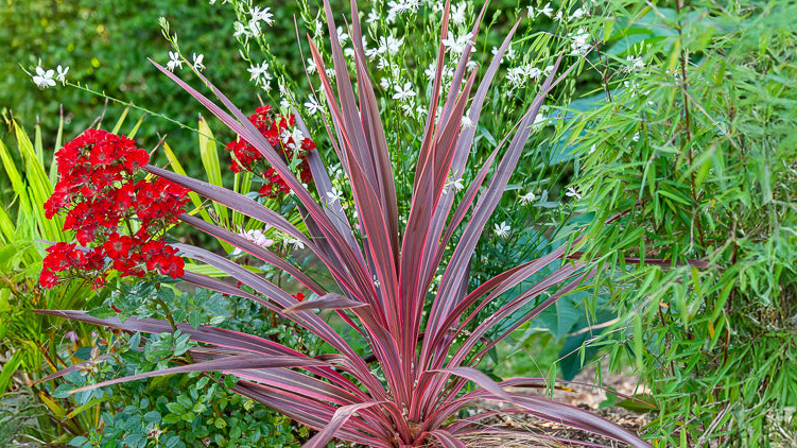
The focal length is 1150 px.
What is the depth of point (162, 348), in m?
1.576
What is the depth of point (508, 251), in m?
1.808
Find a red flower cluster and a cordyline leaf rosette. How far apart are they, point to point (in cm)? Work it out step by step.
Red flower cluster: pixel (109, 210), depth ≈ 156.3 cm
Cordyline leaf rosette: pixel (403, 368), depth ≈ 162.2 cm
Offset in the image plane ≈ 45.6 cm
Depth offset = 162.2 − 156.3 = 5.9 cm
Total distance = √(offset in the image plane² + depth offset²) = √(45.6² + 5.9²) = 46.0 cm
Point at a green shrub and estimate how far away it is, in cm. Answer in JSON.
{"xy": [179, 403], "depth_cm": 164.4}
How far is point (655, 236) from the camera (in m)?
1.427
